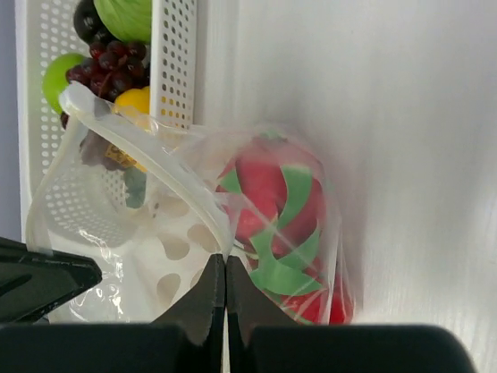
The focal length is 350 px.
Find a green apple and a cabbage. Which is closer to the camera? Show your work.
Green apple: at (54, 82), depth ≈ 40.8 cm
Cabbage: at (125, 18), depth ≈ 34.9 cm
Depths: 34.9 < 40.8
Answer: cabbage
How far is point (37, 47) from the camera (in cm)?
44.2
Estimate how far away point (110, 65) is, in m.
0.353
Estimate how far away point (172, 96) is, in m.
0.342
